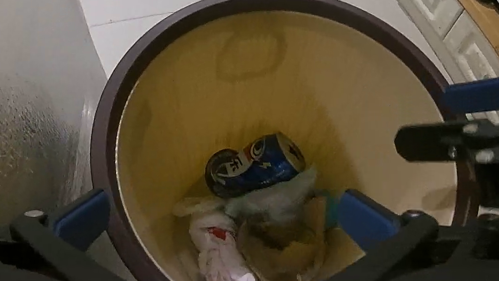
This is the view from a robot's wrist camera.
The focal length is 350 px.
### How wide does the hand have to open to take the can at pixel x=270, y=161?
50 mm

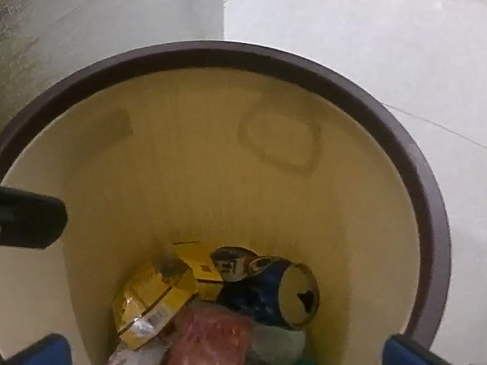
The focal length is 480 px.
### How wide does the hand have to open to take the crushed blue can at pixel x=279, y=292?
74 mm

